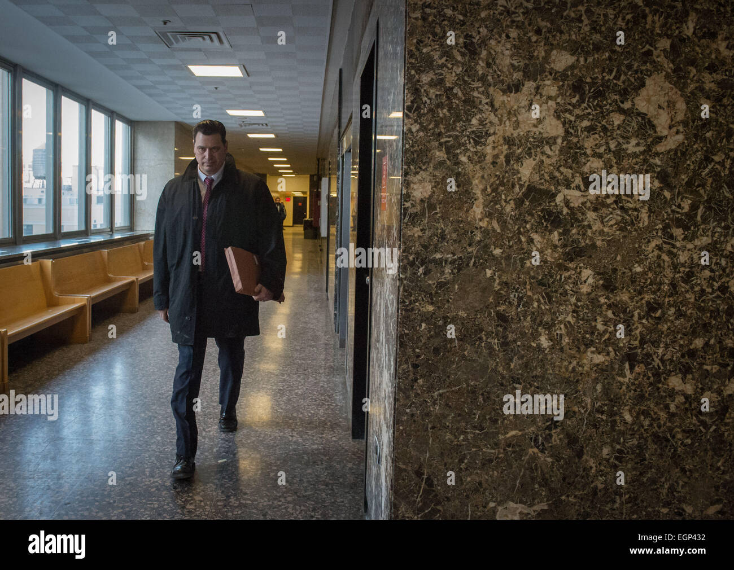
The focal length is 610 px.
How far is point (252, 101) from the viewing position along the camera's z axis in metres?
9.77

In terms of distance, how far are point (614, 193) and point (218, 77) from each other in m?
7.13

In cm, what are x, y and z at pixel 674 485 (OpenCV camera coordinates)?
(98, 64, 192)

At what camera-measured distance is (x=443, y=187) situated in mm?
1821

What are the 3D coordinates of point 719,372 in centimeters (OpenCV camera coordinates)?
(111, 27, 190)

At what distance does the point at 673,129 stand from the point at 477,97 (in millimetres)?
613

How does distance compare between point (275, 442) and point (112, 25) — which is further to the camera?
point (112, 25)

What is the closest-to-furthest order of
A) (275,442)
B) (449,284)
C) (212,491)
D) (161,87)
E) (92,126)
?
1. (449,284)
2. (212,491)
3. (275,442)
4. (161,87)
5. (92,126)

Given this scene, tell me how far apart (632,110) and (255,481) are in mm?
2302

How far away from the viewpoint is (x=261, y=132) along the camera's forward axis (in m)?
13.8

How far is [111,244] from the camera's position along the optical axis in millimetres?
9719

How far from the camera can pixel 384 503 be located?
203 centimetres

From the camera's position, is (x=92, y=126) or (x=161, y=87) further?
(x=92, y=126)

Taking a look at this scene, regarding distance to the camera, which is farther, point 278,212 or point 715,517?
point 278,212

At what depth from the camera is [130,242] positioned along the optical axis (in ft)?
35.3

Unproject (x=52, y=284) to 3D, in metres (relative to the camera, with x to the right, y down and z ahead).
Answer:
(-3.07, -0.01, 5.93)

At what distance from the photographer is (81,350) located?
5699 mm

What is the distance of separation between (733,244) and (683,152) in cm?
33

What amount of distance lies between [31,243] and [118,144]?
474 centimetres

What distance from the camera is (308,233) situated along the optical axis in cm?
2675

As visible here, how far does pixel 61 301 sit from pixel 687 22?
5.88m

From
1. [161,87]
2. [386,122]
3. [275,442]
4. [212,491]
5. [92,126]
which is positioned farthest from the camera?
[92,126]

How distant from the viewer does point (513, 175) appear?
1842 mm
